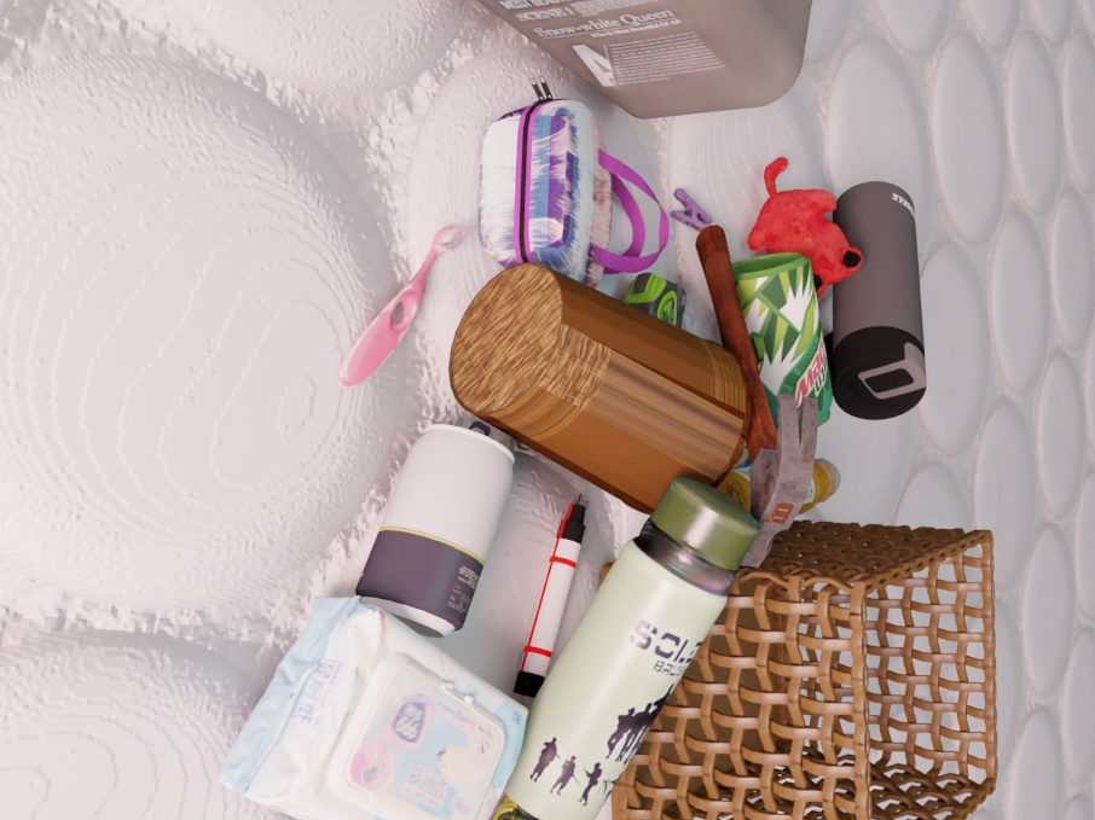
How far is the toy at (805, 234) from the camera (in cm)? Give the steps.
Edge pixels: (763, 179), (863, 258)
True size parallel to the image plane ≈ 11.7 cm
Size in pixels = √((863 - 763)² + (258 - 179)²) = 127 px
Focal length ≈ 1110 px
Depth = focal length · true size / size in pixels = 1110 · 11.7 / 127 = 102.3 cm
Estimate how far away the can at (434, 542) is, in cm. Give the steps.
Edge pixels: (478, 421), (405, 622)
True size parallel to the image plane ≈ 12.6 cm
Size in pixels = √((478 - 405)² + (622 - 421)²) = 214 px
Depth = focal length · true size / size in pixels = 1110 · 12.6 / 214 = 65.4 cm
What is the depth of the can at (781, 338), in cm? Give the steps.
Edge pixels: (789, 253), (819, 424)
True size parallel to the image plane ≈ 15.0 cm
Size in pixels = √((819 - 789)² + (424 - 253)²) = 174 px
Depth = focal length · true size / size in pixels = 1110 · 15.0 / 174 = 95.7 cm
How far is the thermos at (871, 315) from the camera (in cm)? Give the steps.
Edge pixels: (865, 182), (881, 419)
True size parallel to the image plane ≈ 22.4 cm
Size in pixels = √((881 - 865)² + (419 - 182)²) = 238 px
Depth = focal length · true size / size in pixels = 1110 · 22.4 / 238 = 104.5 cm
